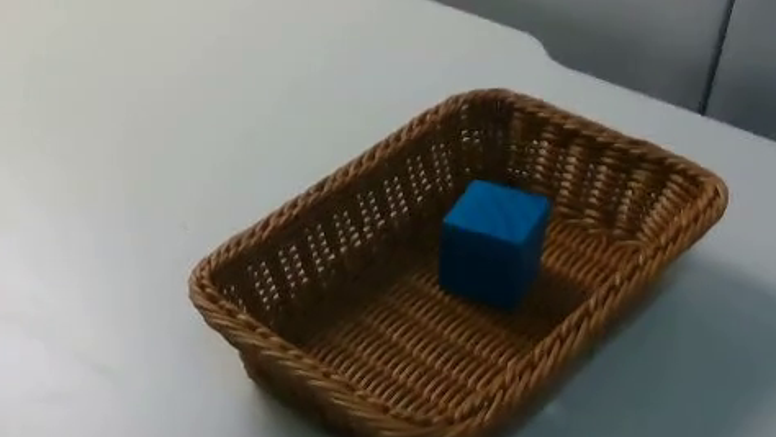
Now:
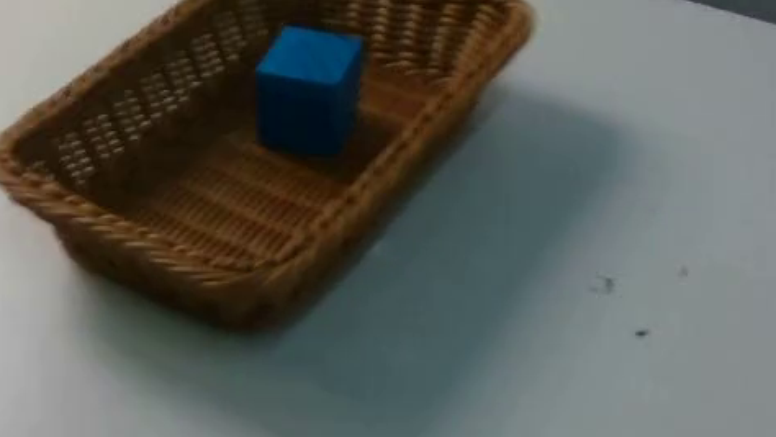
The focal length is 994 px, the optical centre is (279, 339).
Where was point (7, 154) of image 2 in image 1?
[206, 280]
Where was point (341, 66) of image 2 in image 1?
[527, 224]
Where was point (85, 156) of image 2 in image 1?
[274, 284]
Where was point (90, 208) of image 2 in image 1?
[278, 342]
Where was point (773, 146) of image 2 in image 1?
out of view
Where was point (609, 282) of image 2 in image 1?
out of view
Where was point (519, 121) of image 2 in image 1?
[703, 291]
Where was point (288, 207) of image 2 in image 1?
[463, 354]
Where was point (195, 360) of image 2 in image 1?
out of view
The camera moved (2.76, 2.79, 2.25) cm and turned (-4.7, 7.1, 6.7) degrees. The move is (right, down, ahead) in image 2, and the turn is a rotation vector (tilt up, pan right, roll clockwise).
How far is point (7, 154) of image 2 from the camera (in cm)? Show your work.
In image 1: (206, 280)
Lens distortion: small
With the camera's turn undone = (206, 280) rotated by (4.7, -7.1, -6.7) degrees = (68, 212)
Parallax in x = 68 − 7 = 61 px
Pixels from centre = 68 − 279 = -211 px
Depth = (focal length × move right − pixels from centre × move ahead) ÷ parallax = (994 × 2.76 − (-211) × 2.25) ÷ 61 = (2743.44 − (-474.75)) ÷ 61 = 3218.19 ÷ 61 = 52.8 cm
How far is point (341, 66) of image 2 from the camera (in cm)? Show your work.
In image 1: (527, 224)
Lens distortion: small
With the camera's turn undone = (527, 224) rotated by (4.7, -7.1, -6.7) degrees = (383, 123)
Parallax in y = 123 − 66 = 57 px
Pixels from centre = 123 − 339 = -216 px
Depth = (focal length × move down − pixels from centre × move ahead) ÷ parallax = (994 × 2.79 − (-216) × 2.25) ÷ 57 = (2773.26 − (-486)) ÷ 57 = 3259.26 ÷ 57 = 57.2 cm
